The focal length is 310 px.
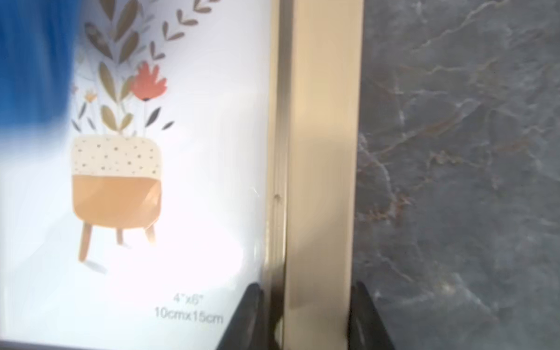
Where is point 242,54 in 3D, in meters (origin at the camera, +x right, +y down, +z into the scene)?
(-0.011, -0.034, 0.091)

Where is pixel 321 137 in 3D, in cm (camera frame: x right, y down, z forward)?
(1.0, -0.9, 7.4)

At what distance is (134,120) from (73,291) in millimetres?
58

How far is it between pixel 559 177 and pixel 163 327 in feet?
0.435

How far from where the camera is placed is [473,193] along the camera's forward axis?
0.311ft

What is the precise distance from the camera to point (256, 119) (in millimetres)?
94

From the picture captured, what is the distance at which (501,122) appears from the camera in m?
0.090

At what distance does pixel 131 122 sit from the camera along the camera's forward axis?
99mm

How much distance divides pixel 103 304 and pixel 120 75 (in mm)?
71

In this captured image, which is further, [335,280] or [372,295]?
[372,295]

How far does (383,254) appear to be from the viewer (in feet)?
0.337

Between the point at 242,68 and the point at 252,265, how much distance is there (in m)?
0.058

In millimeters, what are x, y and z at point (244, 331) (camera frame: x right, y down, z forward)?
(-8, 33, 78)

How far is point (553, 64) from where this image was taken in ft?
0.277

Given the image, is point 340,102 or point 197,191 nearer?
point 340,102

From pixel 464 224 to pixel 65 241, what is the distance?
0.420ft

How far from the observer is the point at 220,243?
4.12 inches

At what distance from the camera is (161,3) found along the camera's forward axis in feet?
0.301

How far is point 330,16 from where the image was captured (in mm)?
71

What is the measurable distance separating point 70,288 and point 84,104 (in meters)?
0.058
